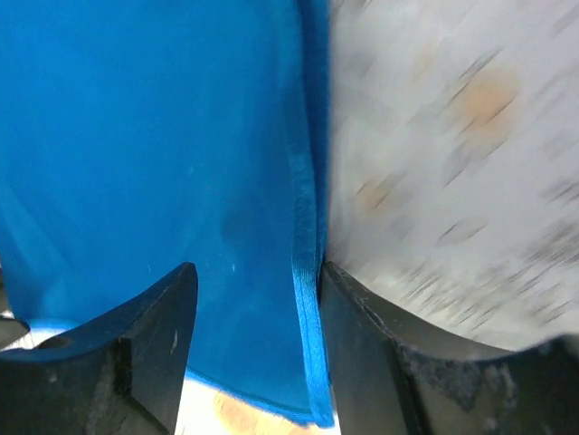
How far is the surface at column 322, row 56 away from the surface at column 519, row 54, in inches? 2.1 in.
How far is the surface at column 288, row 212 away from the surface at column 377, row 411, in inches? 3.2 in.
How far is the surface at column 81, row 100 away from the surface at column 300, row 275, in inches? 5.3 in.
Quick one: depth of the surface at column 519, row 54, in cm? 10.1 cm.
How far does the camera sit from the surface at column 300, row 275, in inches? 6.0 in.
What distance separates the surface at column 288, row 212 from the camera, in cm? 14.8 cm.
